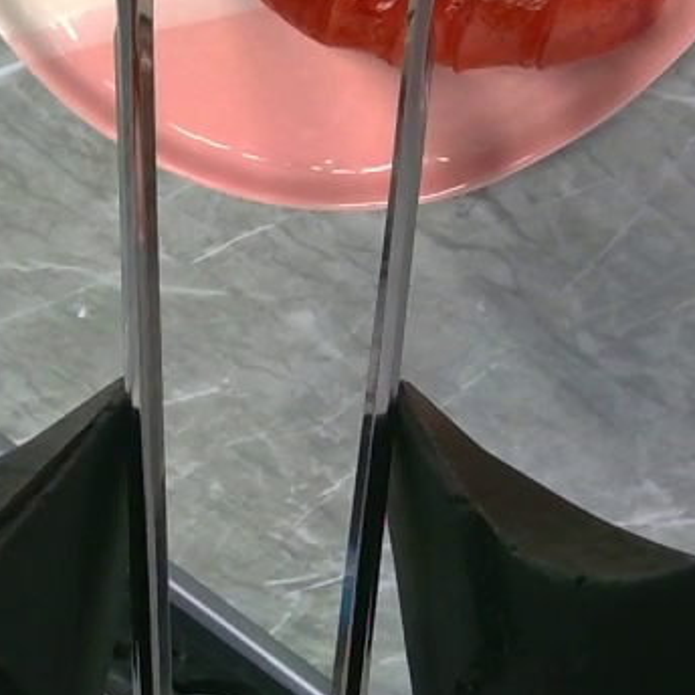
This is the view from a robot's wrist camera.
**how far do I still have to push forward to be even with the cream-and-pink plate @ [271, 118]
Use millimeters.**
Approximately 99 mm

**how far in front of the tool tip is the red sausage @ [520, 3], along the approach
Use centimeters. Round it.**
Approximately 8 cm

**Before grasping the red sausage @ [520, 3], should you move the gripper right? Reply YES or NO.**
YES

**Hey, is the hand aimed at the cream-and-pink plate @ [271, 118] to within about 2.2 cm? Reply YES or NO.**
YES

